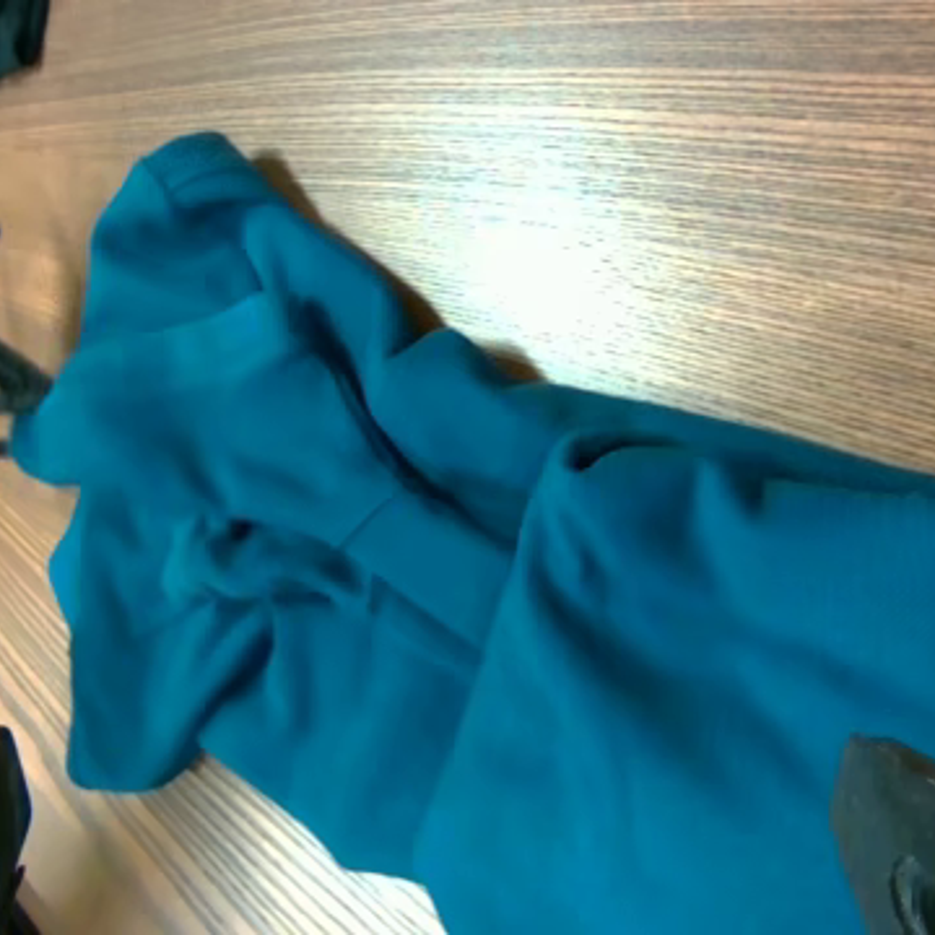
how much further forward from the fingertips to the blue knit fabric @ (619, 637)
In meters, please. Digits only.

0.107

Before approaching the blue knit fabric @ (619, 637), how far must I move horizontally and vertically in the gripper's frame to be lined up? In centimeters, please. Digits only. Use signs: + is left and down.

[-4.4, 5.9]

